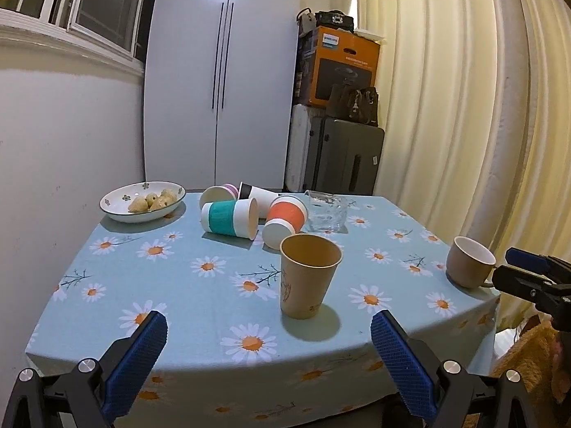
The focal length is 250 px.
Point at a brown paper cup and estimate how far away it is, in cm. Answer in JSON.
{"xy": [308, 275], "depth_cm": 26.1}
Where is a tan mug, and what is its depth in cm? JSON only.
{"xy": [470, 261], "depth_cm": 34.1}
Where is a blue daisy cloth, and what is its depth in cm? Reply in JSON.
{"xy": [195, 296], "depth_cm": 32.0}
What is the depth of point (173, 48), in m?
1.183
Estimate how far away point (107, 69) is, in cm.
77.0
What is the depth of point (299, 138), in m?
1.588
